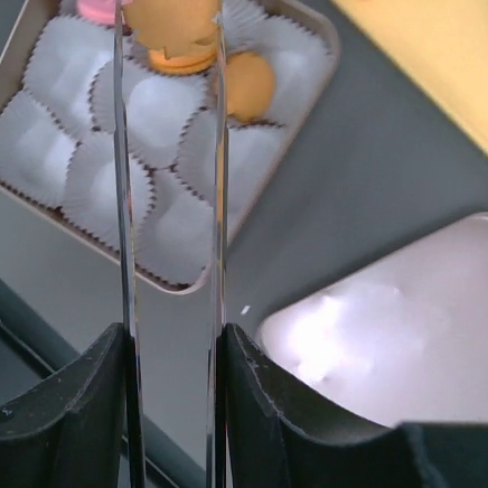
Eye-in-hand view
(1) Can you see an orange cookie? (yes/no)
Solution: Yes
